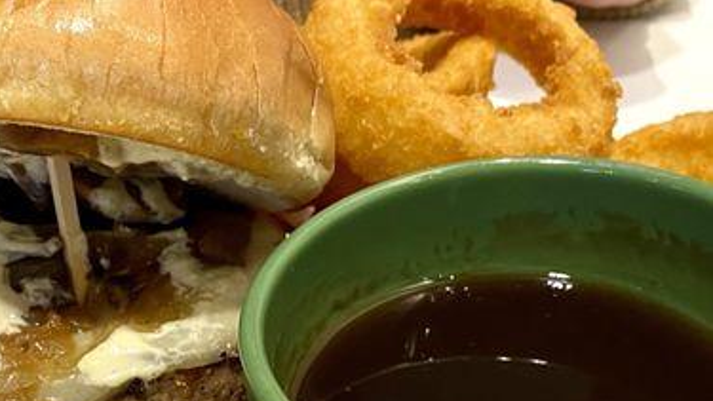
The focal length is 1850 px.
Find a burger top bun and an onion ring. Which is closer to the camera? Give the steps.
Burger top bun: at (92, 76), depth ≈ 31.3 cm
Onion ring: at (430, 114), depth ≈ 38.2 cm
Comparison: 31.3 < 38.2
Answer: burger top bun
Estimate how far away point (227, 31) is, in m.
0.329
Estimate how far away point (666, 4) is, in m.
0.510
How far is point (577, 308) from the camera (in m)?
0.346
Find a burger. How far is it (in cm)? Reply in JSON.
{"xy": [145, 198], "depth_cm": 36.9}
